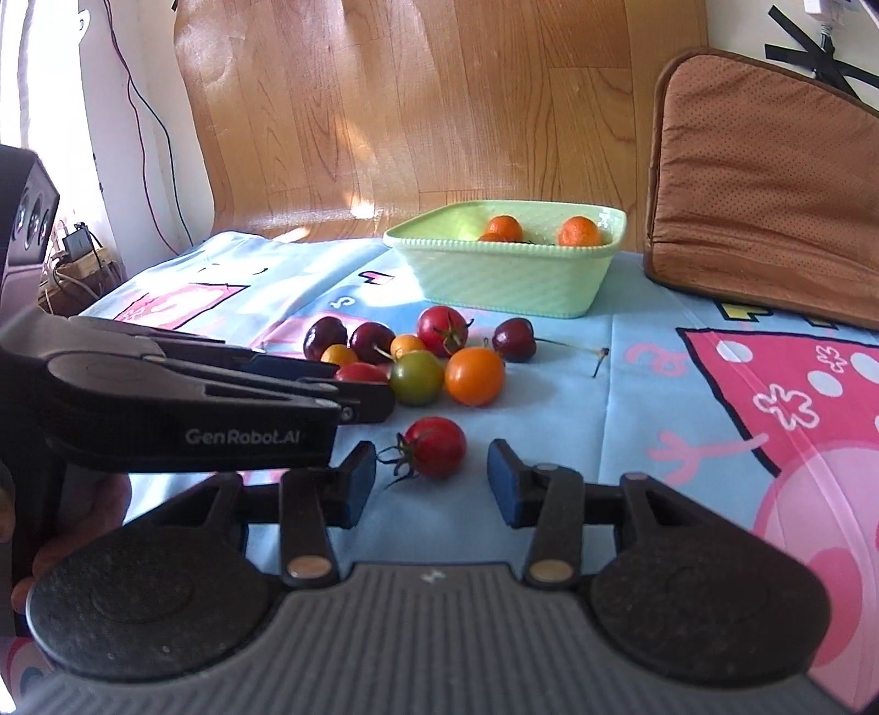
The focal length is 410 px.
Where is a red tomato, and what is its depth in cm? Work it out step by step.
Position in the image: (432, 447)
Edges: (407, 469), (459, 427)
Apparent size = √((459 - 407)² + (469 - 427)²) = 67 px
Real size ≈ 2.6 cm
Distance from the camera = focal length · real size / apparent size = 410 · 2.6 / 67 = 15.9 cm
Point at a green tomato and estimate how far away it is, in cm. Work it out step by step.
Position in the image: (416, 375)
Edges: (416, 350), (416, 406)
Apparent size = 406 - 350 = 56 px
Real size ≈ 2.8 cm
Distance from the camera = focal length · real size / apparent size = 410 · 2.8 / 56 = 20.5 cm
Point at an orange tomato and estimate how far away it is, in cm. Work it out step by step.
Position in the image: (474, 370)
Edges: (445, 377), (505, 377)
Apparent size = 505 - 445 = 60 px
Real size ≈ 2.9 cm
Distance from the camera = focal length · real size / apparent size = 410 · 2.9 / 60 = 19.8 cm
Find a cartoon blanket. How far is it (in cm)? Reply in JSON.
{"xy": [749, 408], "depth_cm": 16.2}
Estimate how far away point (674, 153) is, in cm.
33.3
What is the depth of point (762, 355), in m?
0.197
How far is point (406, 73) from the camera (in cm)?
40.2
